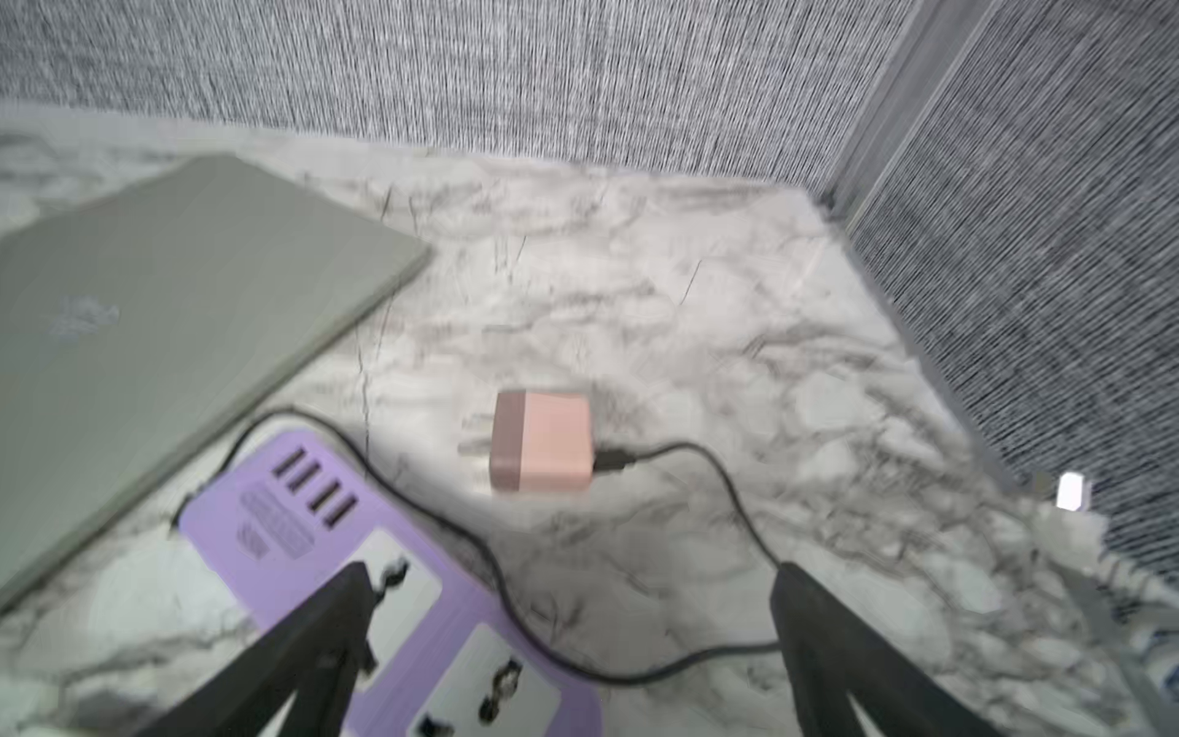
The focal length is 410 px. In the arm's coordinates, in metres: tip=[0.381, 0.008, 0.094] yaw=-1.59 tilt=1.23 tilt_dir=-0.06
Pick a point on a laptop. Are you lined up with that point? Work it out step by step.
Laptop: pixel (182, 290)
Spot straight below the gripper: (561, 648)
Gap right in the image: about -0.227 m
Gap up in the image: about 0.164 m
Image right, in the arm's axes = (cos(yaw), sin(yaw)) = (cos(-1.59), sin(-1.59)) = (-0.019, -1.000)
Image up, in the arm's axes = (-sin(yaw), cos(yaw)) = (1.000, -0.019)
Move = gap right * image right + gap up * image up = -0.227 * (-0.019, -1.000) + 0.164 * (1.000, -0.019) = (0.168, 0.224) m
Goal = tip + move = (0.381, 0.008) + (0.168, 0.224) = (0.549, 0.232) m
Distance to move = sqrt(0.168^2 + 0.224^2) = 0.280 m
Lined up (within 0.02 m)? 0.280 >= 0.02, so no
